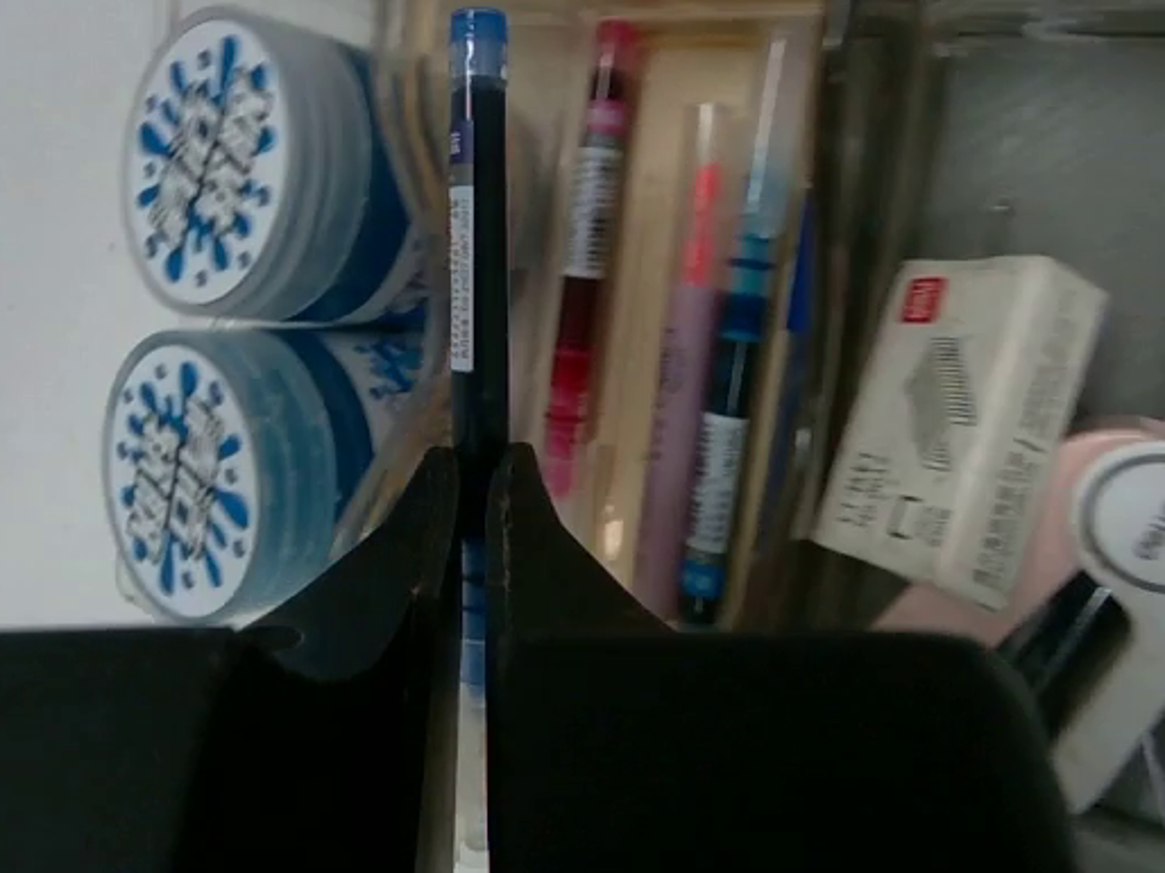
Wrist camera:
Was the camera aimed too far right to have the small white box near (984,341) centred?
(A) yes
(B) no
B
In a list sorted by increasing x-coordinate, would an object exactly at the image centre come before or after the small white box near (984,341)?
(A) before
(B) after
A
